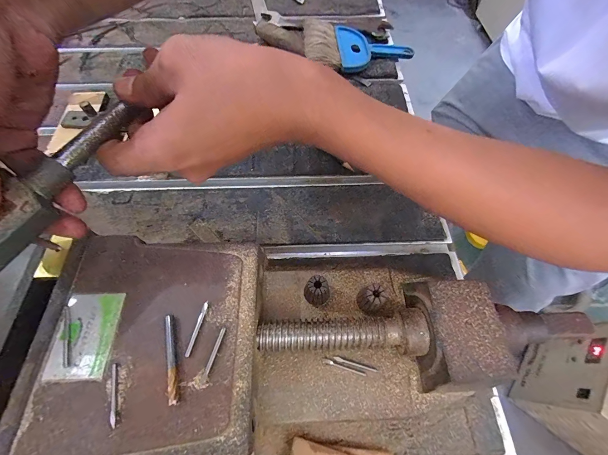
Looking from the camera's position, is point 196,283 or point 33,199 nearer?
point 33,199

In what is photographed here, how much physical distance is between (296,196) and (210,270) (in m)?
0.175

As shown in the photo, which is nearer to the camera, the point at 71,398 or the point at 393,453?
the point at 71,398

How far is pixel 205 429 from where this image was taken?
5.81 inches

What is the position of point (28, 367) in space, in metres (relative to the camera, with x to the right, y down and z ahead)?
(-0.162, 0.082, 0.158)

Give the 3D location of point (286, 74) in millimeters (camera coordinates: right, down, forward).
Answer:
(-9, -77, 135)

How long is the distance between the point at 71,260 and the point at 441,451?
1.067 ft

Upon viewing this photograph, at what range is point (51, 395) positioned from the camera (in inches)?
6.07

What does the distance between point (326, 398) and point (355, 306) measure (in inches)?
2.66

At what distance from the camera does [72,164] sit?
0.156 meters

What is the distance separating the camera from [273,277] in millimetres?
228

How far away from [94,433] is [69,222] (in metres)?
0.120

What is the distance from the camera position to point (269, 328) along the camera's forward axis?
0.186m

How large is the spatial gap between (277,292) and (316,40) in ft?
1.403

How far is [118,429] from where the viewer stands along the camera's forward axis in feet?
0.482

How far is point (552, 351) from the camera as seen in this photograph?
2.648 ft

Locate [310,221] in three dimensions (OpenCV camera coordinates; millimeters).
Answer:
(7, -7, 324)

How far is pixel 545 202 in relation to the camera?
0.570 feet

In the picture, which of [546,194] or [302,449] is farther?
[302,449]

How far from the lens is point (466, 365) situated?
0.162m

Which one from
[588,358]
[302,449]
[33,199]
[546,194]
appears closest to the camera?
[33,199]

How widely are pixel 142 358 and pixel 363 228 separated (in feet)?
0.794

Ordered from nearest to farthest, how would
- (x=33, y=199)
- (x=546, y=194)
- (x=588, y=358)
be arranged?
(x=33, y=199) → (x=546, y=194) → (x=588, y=358)
